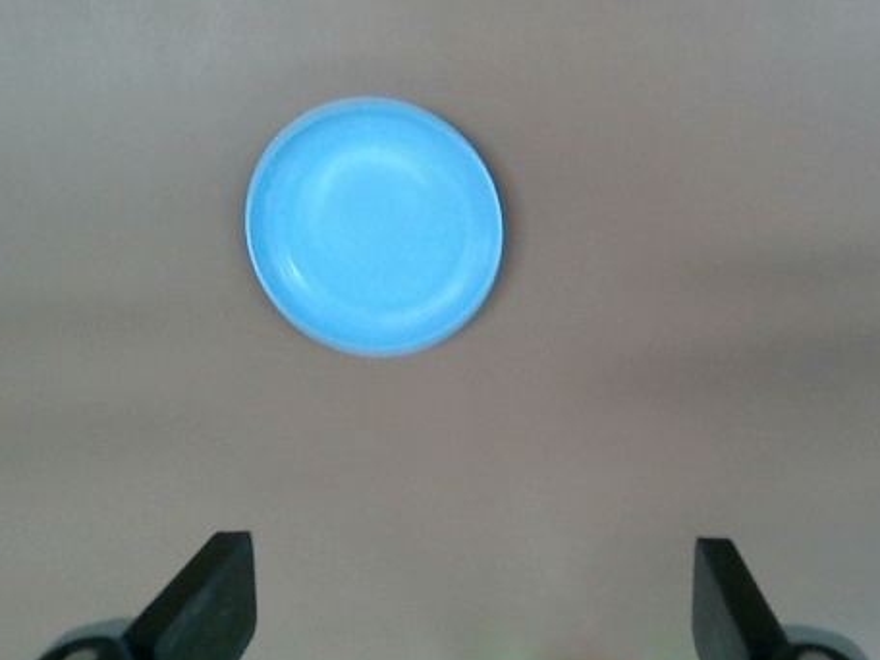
Does the plate located at (x=373, y=203) fit in 10 inches of space side to side? Yes or no?
yes
How far back from the lens is the plate located at (x=373, y=203)? Use inches.
~23.5 inches
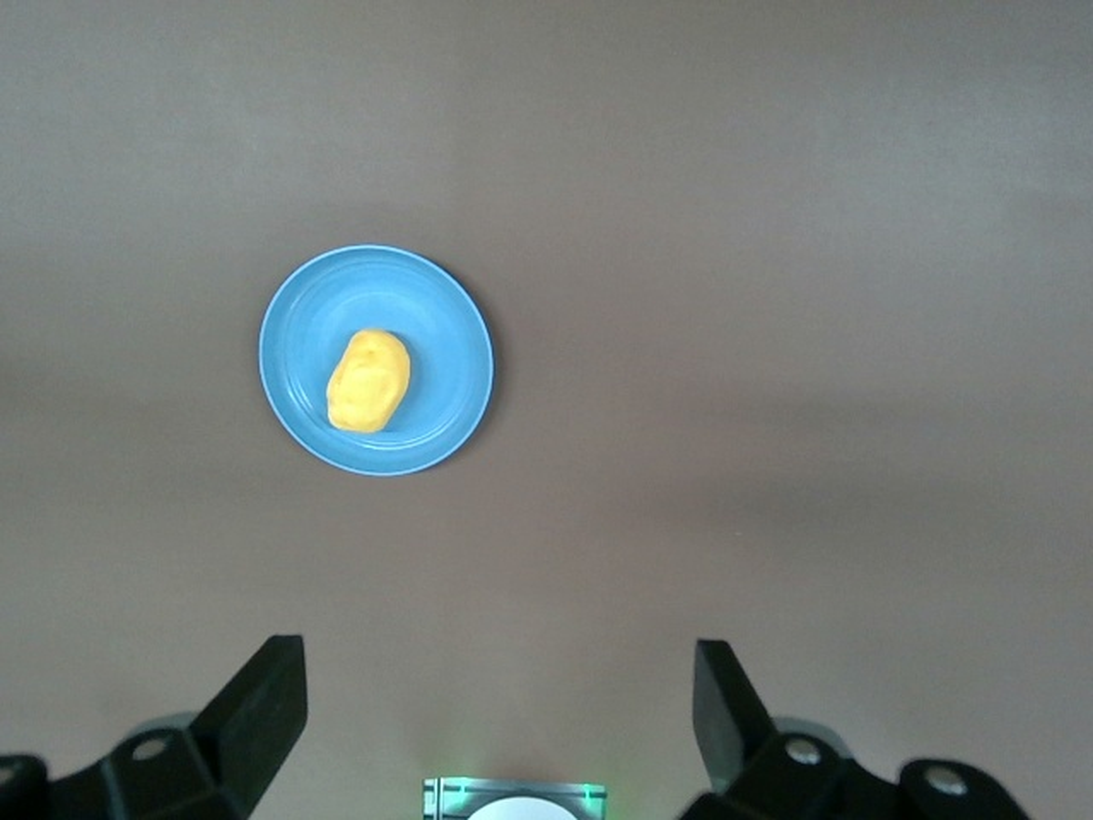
How far back from the lens is the plate located at (x=354, y=289)? Use inches.
~22.2 inches
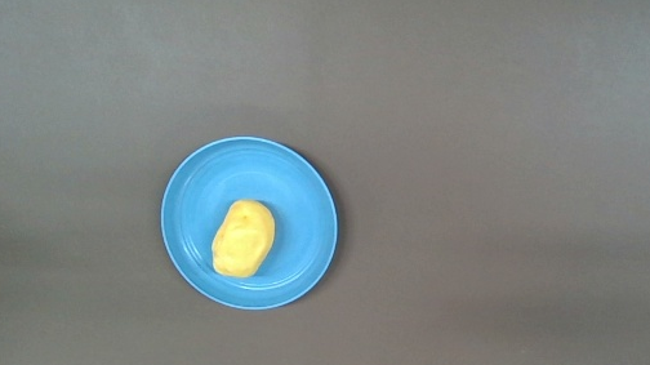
How far back from the lens is the plate? Use inches.
~22.3 inches
